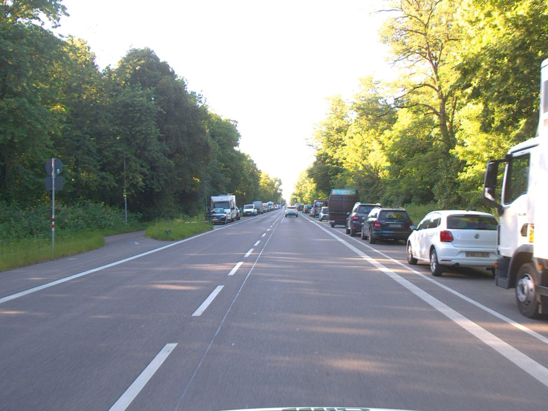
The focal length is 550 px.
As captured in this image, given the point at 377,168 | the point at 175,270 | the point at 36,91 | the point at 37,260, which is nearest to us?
the point at 175,270

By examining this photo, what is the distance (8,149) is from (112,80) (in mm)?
15209

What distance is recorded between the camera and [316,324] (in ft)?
23.7

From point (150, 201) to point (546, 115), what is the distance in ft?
153

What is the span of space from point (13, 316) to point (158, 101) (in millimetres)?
40391

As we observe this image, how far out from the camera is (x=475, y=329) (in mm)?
6908

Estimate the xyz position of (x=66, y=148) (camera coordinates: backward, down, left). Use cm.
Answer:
(-4495, -434, 1655)

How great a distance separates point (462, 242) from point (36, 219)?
23304 mm

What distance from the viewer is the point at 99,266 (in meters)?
15.6

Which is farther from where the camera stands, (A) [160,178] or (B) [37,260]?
(A) [160,178]

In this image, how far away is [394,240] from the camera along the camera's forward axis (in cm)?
2491

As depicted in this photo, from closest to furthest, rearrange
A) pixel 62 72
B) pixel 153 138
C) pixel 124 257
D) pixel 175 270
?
pixel 175 270
pixel 124 257
pixel 62 72
pixel 153 138

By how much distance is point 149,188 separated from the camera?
5093cm

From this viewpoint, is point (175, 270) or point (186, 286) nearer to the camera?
point (186, 286)

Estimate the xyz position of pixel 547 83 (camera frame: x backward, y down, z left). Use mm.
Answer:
(-7194, -1547, -3628)

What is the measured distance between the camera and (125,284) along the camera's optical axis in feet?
36.7

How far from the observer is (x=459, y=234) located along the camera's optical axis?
12.1 m

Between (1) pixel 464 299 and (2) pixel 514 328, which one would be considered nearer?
(2) pixel 514 328

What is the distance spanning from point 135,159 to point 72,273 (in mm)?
29038

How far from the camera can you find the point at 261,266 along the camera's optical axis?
1378 cm

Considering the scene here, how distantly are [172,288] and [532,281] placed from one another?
20.7 feet

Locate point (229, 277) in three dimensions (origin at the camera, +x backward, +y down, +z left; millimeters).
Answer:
(-11855, 1458, 942)

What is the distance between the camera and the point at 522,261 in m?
8.32
